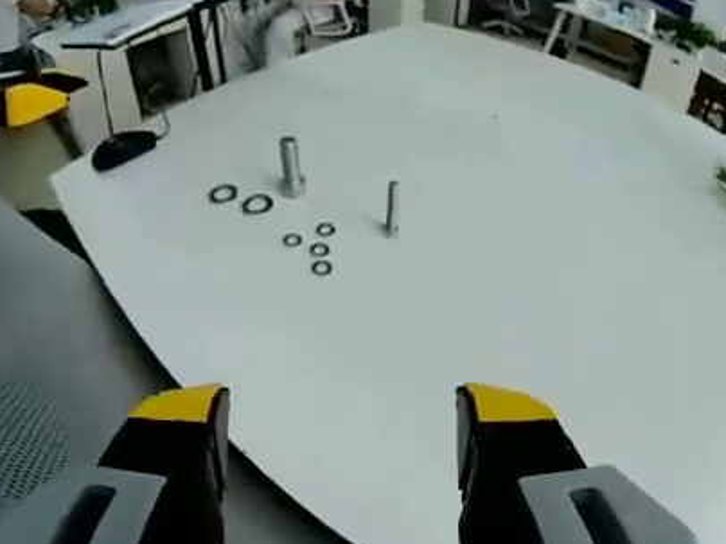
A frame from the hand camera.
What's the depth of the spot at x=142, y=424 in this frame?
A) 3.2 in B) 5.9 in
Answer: A
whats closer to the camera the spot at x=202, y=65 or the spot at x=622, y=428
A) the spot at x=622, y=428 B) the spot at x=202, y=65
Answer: A
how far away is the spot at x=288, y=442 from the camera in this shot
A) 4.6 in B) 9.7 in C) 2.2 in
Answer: B
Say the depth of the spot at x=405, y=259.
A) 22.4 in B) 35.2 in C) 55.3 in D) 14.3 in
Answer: D
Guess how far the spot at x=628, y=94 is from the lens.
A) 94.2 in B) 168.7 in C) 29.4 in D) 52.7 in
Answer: C
